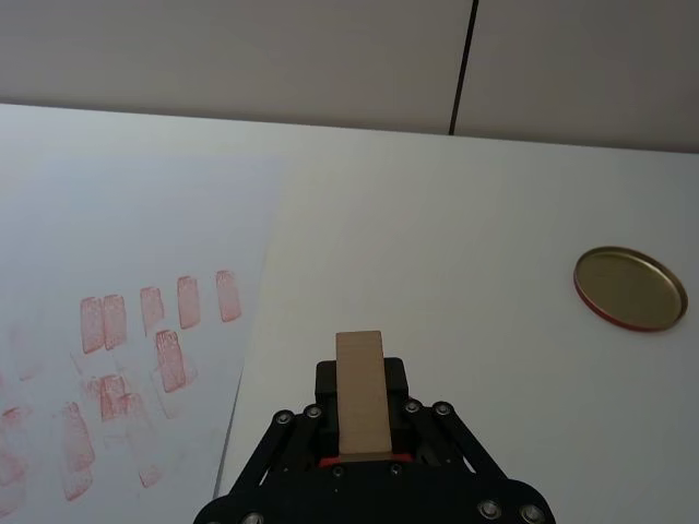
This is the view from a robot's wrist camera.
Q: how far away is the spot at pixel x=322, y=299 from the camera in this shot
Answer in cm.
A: approx. 27.3 centimeters
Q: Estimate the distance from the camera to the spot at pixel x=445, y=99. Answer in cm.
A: approx. 37.5 centimeters
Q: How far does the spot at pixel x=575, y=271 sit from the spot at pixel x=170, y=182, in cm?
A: approx. 30.7 centimeters
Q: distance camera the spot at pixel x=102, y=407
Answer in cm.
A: approx. 22.7 centimeters
